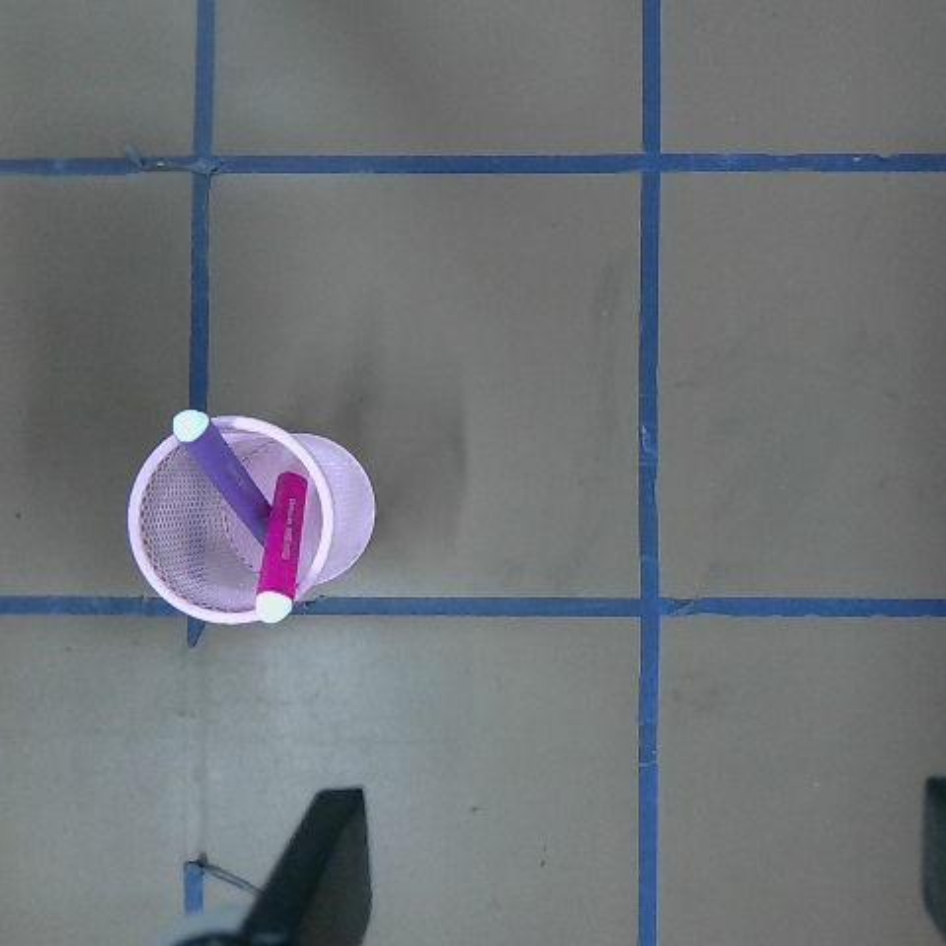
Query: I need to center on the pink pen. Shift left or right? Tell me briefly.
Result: Left, as far as I can tell.
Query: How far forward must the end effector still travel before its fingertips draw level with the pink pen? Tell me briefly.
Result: 22.9 centimeters ahead.
